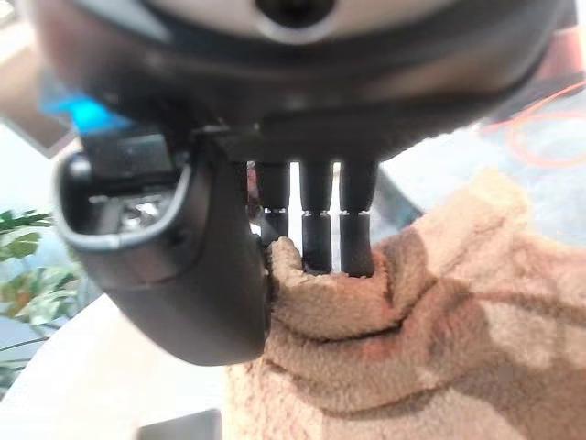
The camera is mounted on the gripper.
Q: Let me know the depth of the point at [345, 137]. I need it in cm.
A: 6.1 cm.
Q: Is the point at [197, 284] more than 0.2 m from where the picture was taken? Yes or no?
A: No.
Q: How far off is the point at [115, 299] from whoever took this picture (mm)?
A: 67 mm.
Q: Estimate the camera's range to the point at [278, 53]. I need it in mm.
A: 44 mm.
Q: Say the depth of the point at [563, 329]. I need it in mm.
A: 94 mm.
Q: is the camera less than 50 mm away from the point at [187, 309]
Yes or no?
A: No.
